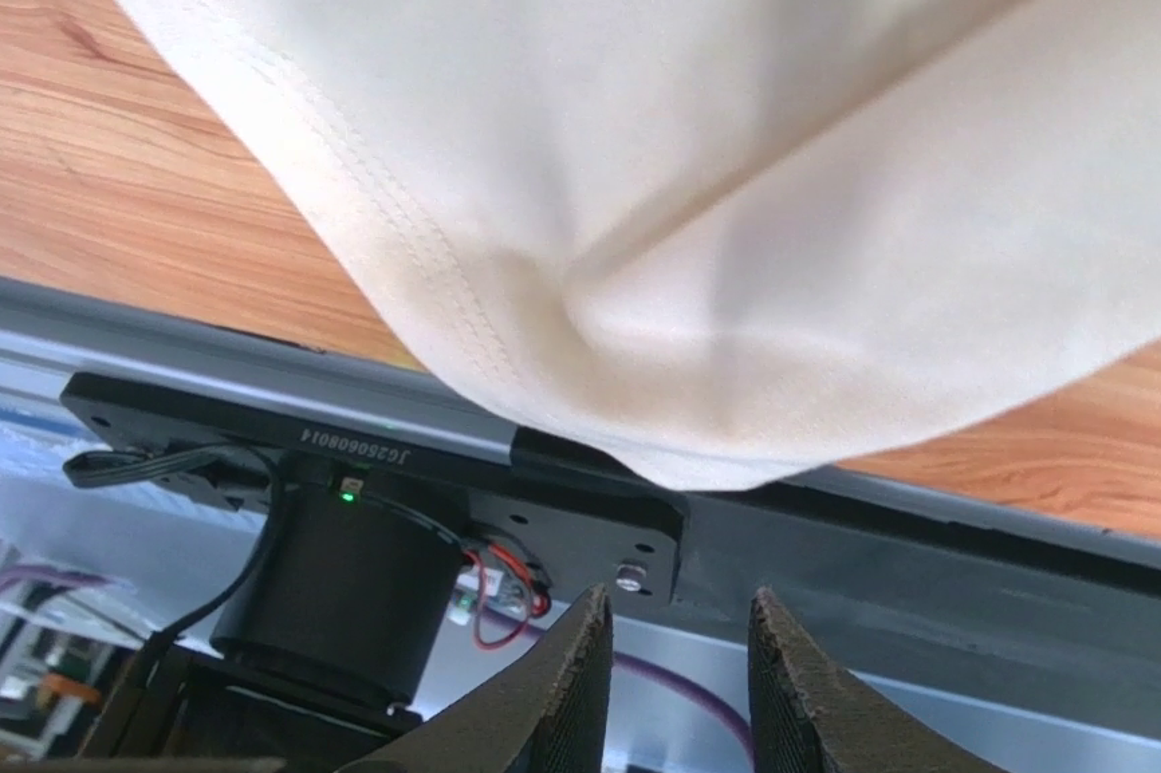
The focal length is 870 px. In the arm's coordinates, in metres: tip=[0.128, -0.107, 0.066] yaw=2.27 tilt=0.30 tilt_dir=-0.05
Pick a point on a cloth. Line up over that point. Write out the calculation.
Cloth: pixel (751, 232)
Spot straight below the gripper: (743, 330)
Gap right in the picture ≈ 0.000 m
Gap up in the picture ≈ 0.028 m
Picture right, in the arm's axes = (cos(yaw), sin(yaw)) = (cos(2.27), sin(2.27)) = (-0.644, 0.765)
Picture up, in the arm's axes = (-sin(yaw), cos(yaw)) = (-0.765, -0.644)
Move = gap right × picture right + gap up × picture up = 0.000 × (-0.644, 0.765) + 0.028 × (-0.765, -0.644) = (-0.021, -0.018) m
New position = tip + move = (0.128, -0.107) + (-0.021, -0.018) = (0.107, -0.125) m
Length of the move = √((-0.021)² + (-0.018)²) = 0.028 m
Lined up to begin with (within 0.02 m)? 0.028 ≥ 0.02, so no
